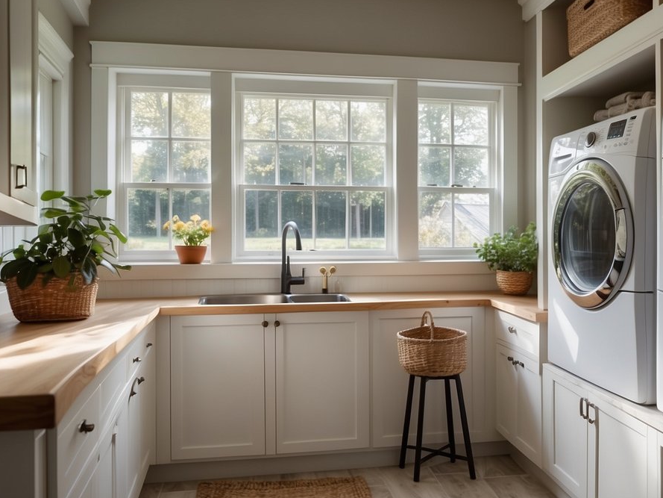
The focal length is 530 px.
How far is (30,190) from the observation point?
5.91 feet

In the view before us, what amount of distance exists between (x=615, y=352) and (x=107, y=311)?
208cm

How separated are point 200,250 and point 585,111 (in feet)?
7.15

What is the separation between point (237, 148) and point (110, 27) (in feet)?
3.17

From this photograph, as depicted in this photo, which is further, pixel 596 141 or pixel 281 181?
pixel 281 181

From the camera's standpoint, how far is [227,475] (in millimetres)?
2700

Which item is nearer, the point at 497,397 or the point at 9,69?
the point at 9,69

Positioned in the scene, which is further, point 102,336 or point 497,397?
point 497,397

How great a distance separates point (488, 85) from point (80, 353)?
2.86 m

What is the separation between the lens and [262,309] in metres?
2.59

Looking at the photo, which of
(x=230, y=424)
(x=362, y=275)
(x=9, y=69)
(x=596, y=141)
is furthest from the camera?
(x=362, y=275)

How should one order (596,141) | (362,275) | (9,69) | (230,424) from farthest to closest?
(362,275)
(230,424)
(596,141)
(9,69)

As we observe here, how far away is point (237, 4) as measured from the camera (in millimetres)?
3052

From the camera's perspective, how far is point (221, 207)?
10.0 ft

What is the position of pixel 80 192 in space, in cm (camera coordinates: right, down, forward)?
(-139, -32, 294)

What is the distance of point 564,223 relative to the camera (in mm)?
2254

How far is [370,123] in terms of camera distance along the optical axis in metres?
3.32

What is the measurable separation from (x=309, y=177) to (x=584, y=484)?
2.12 m

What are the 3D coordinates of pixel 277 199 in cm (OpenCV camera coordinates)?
(-33, -30, 323)

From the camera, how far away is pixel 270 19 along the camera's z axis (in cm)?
308

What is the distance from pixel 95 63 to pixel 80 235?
4.46 feet

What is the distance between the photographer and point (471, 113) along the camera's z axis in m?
3.42

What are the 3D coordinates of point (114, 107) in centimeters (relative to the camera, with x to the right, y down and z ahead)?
(-126, -82, 304)
